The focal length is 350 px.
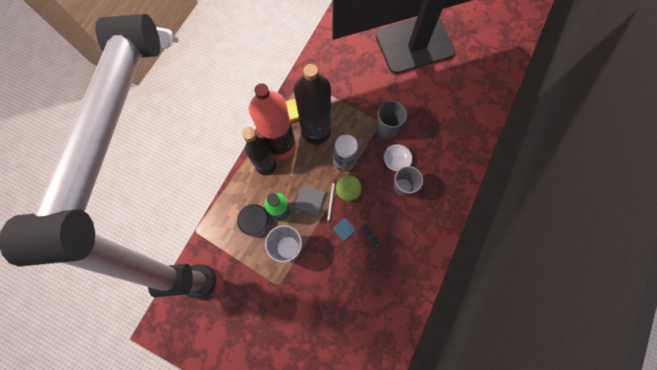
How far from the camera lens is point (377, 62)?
1.119 m

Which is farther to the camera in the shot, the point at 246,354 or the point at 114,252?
the point at 246,354

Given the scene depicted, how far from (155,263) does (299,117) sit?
48.5 centimetres

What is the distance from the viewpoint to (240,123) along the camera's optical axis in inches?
77.96

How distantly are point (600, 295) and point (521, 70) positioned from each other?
81.6 centimetres

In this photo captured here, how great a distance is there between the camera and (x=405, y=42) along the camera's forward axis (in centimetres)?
112.7

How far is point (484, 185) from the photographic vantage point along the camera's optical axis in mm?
1335

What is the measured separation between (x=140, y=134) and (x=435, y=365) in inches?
72.25

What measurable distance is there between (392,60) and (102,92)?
84.1cm

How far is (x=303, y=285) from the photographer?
0.938 meters

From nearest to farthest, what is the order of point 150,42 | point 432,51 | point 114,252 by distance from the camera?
1. point 114,252
2. point 150,42
3. point 432,51

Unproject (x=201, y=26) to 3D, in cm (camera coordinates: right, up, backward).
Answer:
(-77.3, 96.1, -215.5)

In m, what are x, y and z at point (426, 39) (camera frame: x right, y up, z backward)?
(0.298, 0.442, -1.077)

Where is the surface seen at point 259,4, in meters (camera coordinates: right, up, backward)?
(-0.425, 1.121, -2.198)

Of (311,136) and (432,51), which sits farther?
(432,51)

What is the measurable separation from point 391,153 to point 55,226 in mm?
808

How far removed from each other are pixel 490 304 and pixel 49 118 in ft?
7.751

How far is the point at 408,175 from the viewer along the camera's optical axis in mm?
984

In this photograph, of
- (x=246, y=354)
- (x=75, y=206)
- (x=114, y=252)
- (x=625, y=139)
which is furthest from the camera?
(x=246, y=354)

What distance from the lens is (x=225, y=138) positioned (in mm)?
1957

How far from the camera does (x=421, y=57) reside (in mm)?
1112

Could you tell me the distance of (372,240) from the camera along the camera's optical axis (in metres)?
0.953

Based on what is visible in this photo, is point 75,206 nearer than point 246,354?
Yes
